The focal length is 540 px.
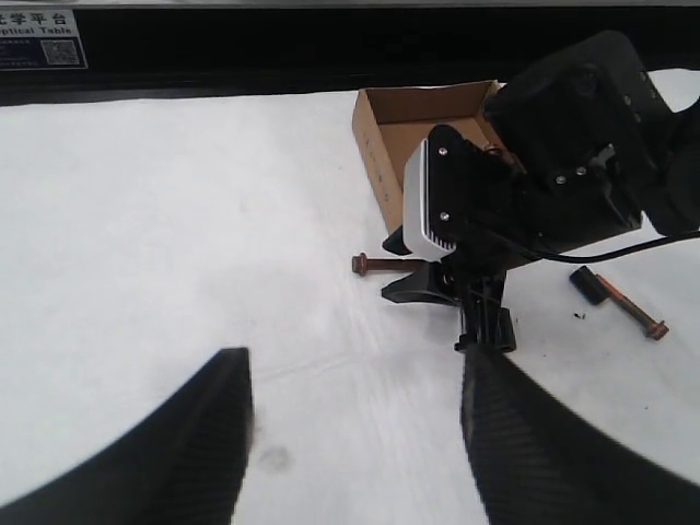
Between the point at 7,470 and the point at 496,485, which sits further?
the point at 7,470

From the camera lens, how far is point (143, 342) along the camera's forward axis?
401 millimetres

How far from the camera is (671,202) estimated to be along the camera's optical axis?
26.3 centimetres

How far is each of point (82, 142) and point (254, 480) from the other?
33.0cm

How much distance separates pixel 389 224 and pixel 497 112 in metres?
0.199

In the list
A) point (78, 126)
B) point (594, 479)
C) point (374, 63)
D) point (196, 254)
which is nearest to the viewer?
point (594, 479)

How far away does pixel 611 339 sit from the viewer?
46.6 centimetres

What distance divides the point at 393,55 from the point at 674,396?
1.473 feet

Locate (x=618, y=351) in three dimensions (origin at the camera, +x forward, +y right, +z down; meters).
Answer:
(0.461, 0.226, 0.095)

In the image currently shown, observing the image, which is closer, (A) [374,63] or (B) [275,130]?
(B) [275,130]

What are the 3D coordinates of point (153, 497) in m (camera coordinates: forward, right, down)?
(0.066, -0.024, 0.031)

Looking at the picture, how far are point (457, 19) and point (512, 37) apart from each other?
86mm

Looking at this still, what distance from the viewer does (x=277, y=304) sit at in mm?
434

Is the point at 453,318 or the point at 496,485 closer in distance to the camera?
the point at 496,485

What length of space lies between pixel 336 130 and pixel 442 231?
0.922ft

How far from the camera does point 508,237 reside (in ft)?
1.035

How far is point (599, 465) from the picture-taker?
0.236 ft

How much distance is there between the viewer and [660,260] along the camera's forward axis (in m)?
0.523

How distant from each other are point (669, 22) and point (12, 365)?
0.813 m

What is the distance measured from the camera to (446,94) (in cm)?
55.0

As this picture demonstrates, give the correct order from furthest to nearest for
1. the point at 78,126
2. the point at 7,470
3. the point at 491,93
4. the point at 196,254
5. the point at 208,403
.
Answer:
1. the point at 491,93
2. the point at 78,126
3. the point at 196,254
4. the point at 7,470
5. the point at 208,403

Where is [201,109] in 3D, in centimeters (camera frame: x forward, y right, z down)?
(53.5, -14.7, -12.8)

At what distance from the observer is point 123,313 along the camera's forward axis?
1.348 feet
